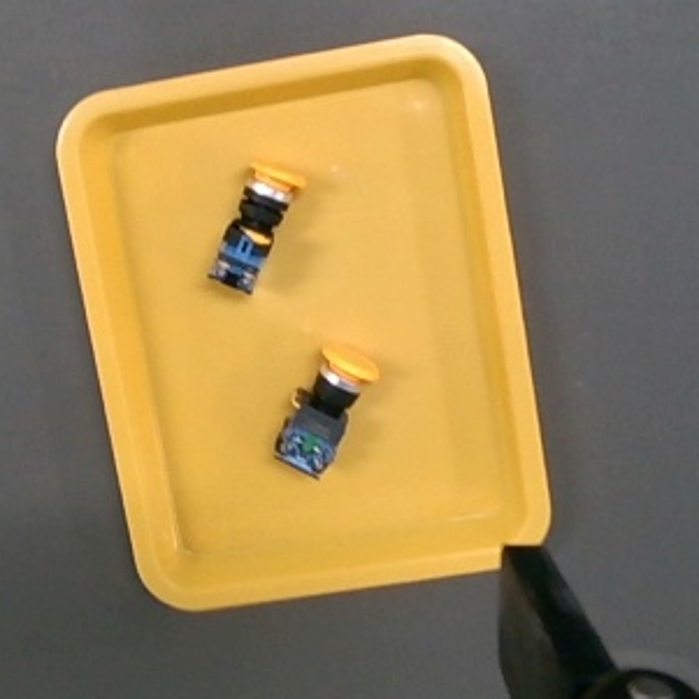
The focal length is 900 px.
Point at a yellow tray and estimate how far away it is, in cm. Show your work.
Pixel: (393, 258)
Edge pixels: (262, 64), (349, 589)
Apparent span = sqrt((349 - 262)**2 + (589 - 64)**2) = 532 px
Real span ~ 33.1 cm
Depth = focal length * real span / apparent span = 900 * 33.1 / 532 = 56.0 cm
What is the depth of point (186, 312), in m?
0.58
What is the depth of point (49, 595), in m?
0.61
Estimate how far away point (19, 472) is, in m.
0.60
